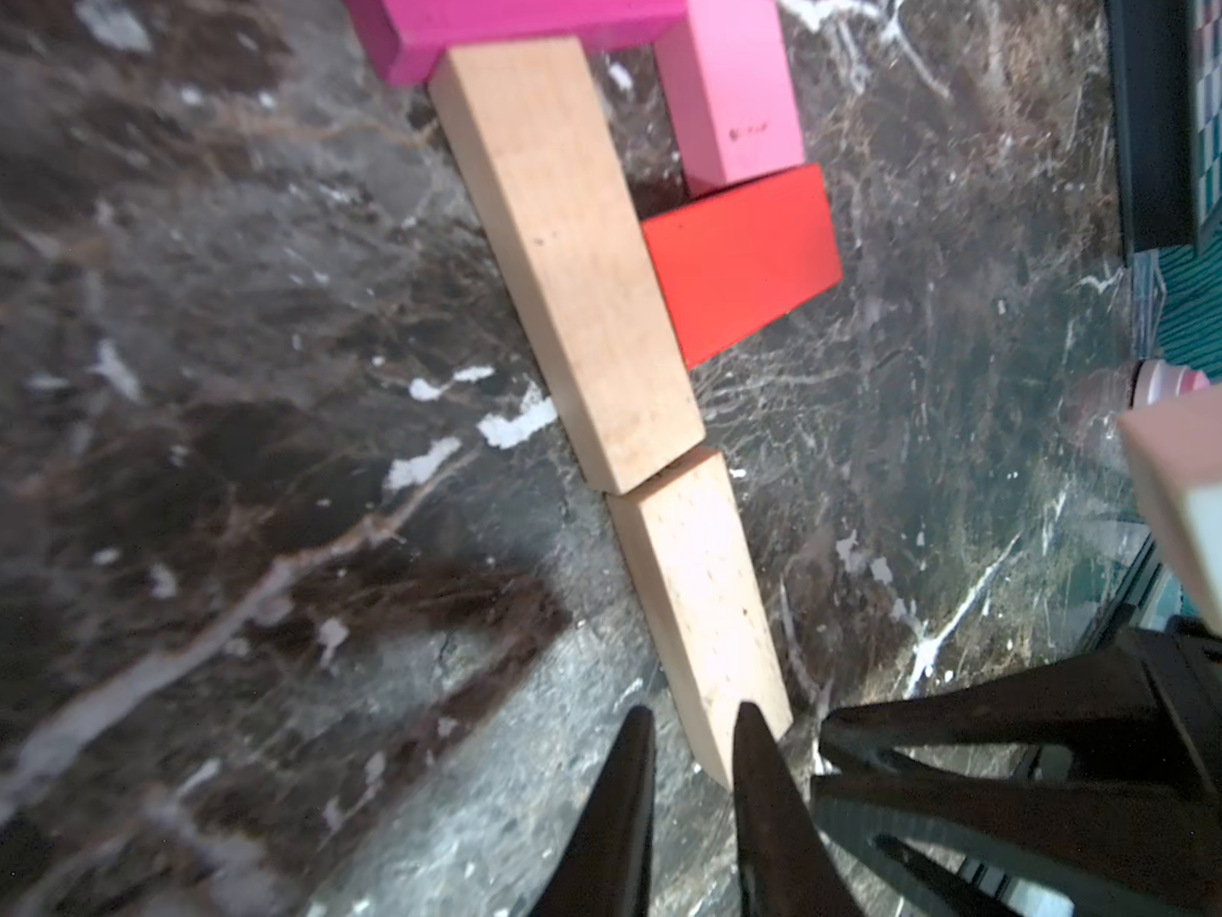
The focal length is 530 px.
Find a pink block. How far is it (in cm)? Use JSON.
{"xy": [417, 18], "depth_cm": 7.8}
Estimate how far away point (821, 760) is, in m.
0.175
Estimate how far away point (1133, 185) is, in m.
0.353
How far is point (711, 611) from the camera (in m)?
0.121
